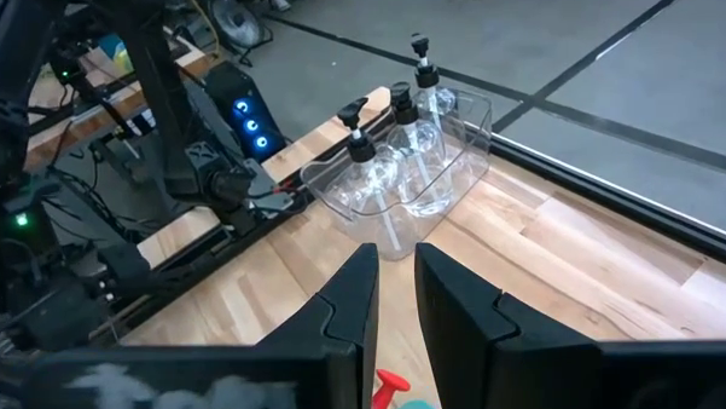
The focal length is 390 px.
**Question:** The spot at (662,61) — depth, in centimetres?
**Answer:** 195 centimeters.

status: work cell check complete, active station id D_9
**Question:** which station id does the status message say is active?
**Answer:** the active station id is D_9.

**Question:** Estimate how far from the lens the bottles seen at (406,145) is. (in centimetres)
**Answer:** 48 centimeters.

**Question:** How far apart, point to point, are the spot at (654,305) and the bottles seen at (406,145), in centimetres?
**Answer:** 31 centimeters.

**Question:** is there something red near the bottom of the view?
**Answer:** yes, there is

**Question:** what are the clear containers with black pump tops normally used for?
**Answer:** dispensing liquids like soap or lotion

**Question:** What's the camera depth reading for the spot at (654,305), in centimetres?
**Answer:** 39 centimeters.

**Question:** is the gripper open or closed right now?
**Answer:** the gripper is open a little, with a gap between its fingers.

